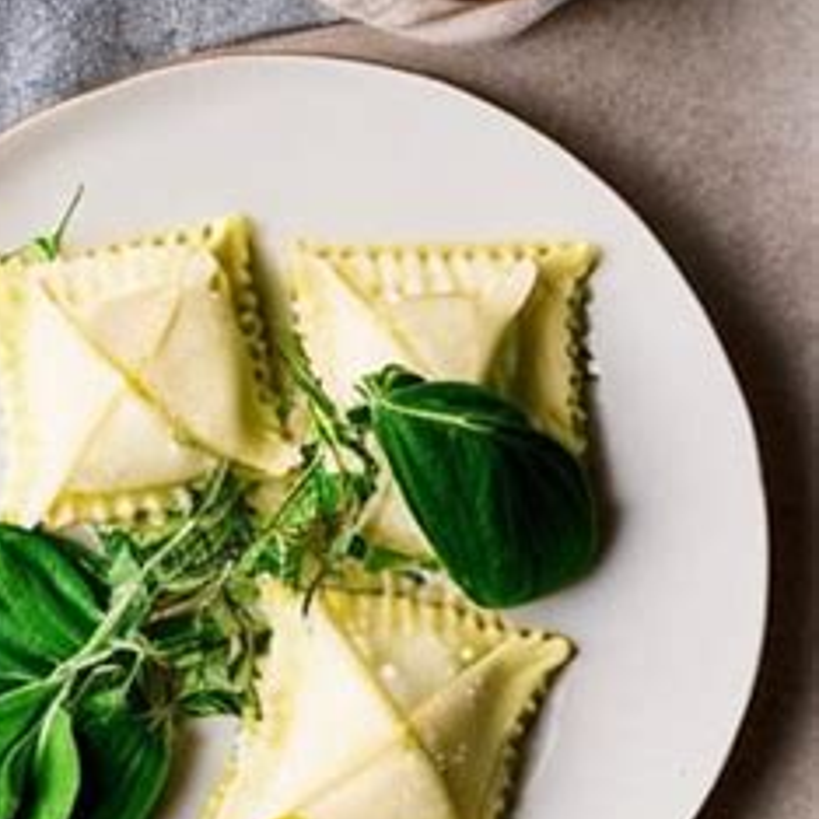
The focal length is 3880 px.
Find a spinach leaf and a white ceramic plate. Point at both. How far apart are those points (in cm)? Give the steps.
Spinach leaf: pixel (484, 488), depth ≈ 75.9 cm
White ceramic plate: pixel (624, 617), depth ≈ 80.0 cm
Difference across the image ≈ 4.3 cm
Depth difference = 80.0 - 75.9 = 4.1 cm
Distance = sqrt(difference across the image^2 + depth difference^2) = sqrt(4.3^2 + 4.1^2) = 5.9 cm
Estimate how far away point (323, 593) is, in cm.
80.3
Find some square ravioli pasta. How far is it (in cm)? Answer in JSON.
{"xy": [386, 733], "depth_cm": 79.5}
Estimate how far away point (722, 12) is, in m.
0.813
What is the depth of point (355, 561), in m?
0.806
